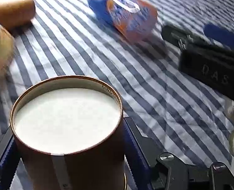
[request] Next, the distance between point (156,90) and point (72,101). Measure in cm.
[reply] About 15.3cm
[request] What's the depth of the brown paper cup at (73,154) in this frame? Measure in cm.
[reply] About 7.5cm
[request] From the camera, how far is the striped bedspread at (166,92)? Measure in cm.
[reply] About 23.4cm
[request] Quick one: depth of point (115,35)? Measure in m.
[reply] About 0.302m
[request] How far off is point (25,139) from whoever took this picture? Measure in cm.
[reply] About 7.9cm
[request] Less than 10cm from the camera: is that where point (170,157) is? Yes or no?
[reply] Yes
